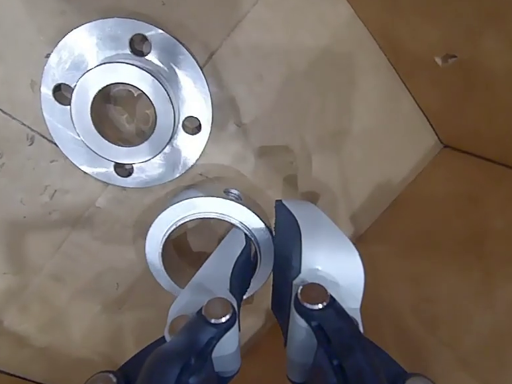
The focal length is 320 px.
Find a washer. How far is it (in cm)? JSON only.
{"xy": [101, 54], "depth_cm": 10.7}
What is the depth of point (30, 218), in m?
0.13
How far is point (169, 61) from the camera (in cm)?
11.3
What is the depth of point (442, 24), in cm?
9.9
